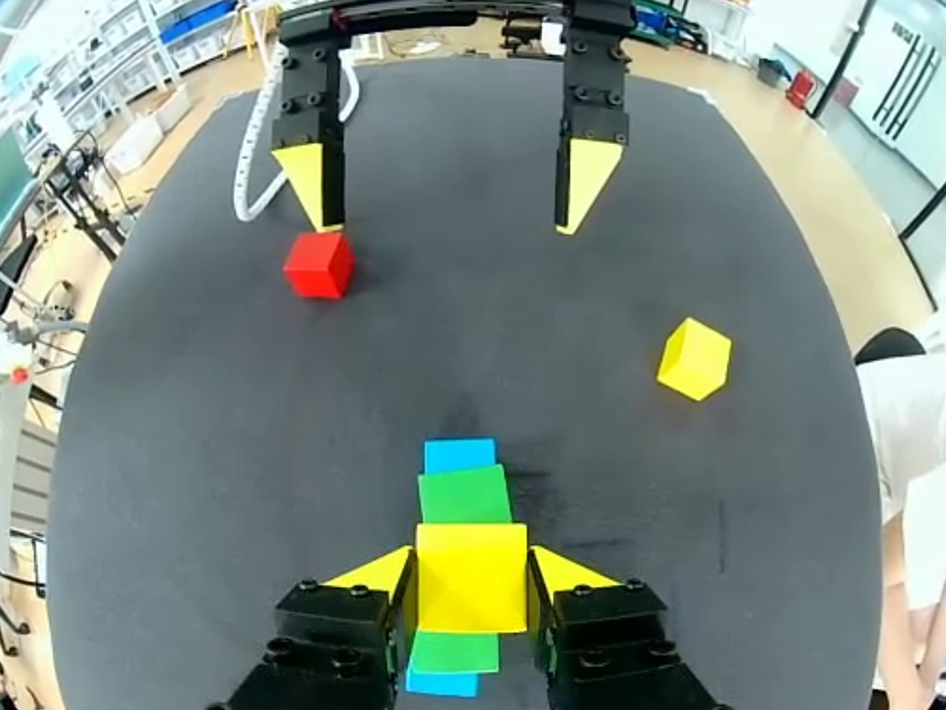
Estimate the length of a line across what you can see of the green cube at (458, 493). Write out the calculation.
True size ≈ 3.0 cm
Endpoints: (420, 493), (506, 493)
Size in pixels = 506 - 420 = 86 px
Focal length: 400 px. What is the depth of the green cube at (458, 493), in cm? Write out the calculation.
Distance from the camera = focal length × true size / size in pixels = 400 × 3.0 / 86 = 14.0 cm
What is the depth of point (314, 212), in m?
0.125
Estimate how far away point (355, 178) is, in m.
0.267
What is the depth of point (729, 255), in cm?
25.4
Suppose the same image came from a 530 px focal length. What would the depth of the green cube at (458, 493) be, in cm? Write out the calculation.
Distance from the camera = focal length × true size / size in pixels = 530 × 3.0 / 86 = 18.5 cm
